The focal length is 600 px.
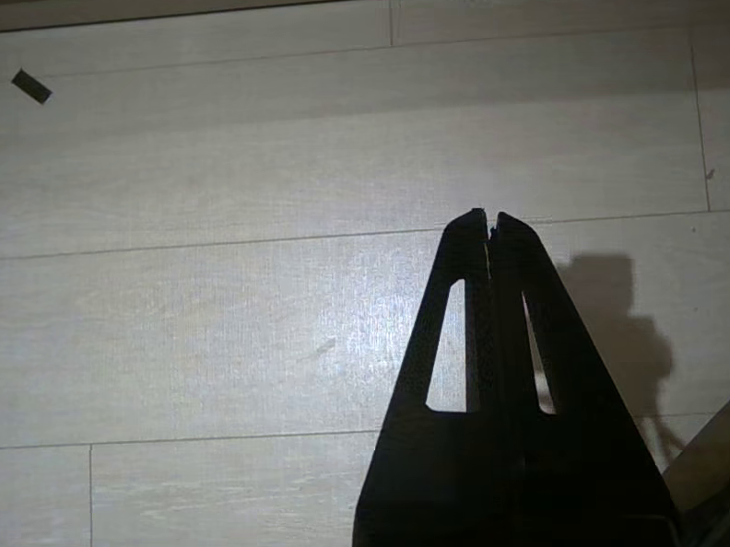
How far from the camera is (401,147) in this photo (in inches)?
24.63

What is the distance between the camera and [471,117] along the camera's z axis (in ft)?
2.02

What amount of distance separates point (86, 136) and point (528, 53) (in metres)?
0.48

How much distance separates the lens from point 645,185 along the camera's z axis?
0.58 metres

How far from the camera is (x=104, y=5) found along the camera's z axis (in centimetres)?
64.9

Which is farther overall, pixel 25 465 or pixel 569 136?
pixel 25 465

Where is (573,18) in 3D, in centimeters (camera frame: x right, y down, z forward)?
(21.8, -26.7, 60.0)

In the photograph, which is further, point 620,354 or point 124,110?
point 124,110

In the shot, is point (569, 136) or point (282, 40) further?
point (282, 40)

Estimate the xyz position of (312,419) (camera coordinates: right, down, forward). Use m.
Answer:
(-0.051, 0.148, 0.626)

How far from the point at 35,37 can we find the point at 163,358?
1.269 feet

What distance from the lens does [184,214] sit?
2.176 ft

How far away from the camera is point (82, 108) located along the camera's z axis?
69.0 centimetres

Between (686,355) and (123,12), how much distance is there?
0.68 m

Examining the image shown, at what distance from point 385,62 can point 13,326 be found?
1.608ft

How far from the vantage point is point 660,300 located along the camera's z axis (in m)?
0.57

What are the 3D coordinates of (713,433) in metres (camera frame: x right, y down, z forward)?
(0.342, 0.157, 0.556)

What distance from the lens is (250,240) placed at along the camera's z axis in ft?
2.13

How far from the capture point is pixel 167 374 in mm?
657

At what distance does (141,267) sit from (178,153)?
0.13 metres

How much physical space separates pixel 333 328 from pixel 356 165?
17.1 centimetres
